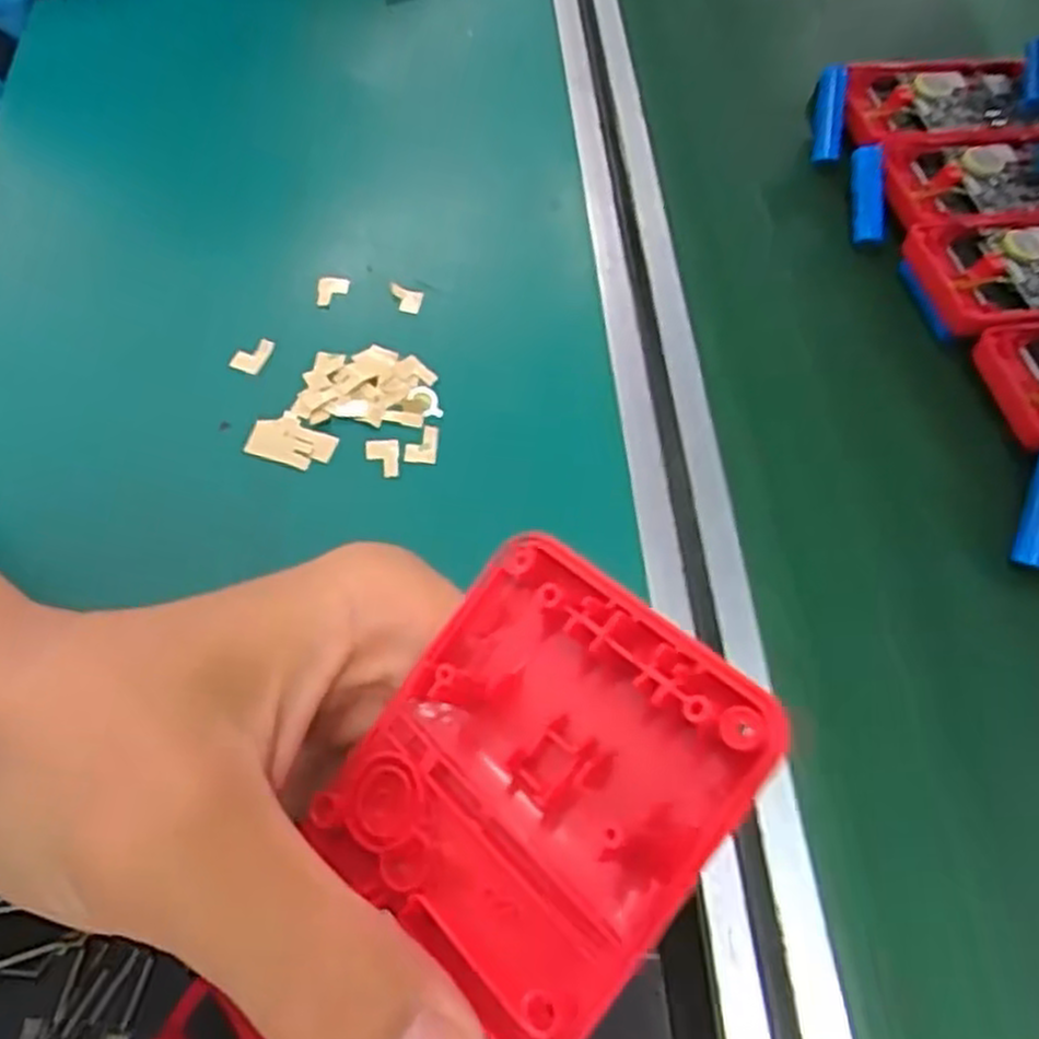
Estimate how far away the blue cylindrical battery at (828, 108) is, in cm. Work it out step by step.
Endpoints: (831, 65), (824, 165)
Actual size ≈ 5.3 cm
Size in the image = sqrt((831 - 824)^2 + (165 - 65)^2) = 100 px
Focal length ≈ 840 px
Distance from the camera = focal length * actual size / size in the image = 840 * 5.3 / 100 = 44.5 cm
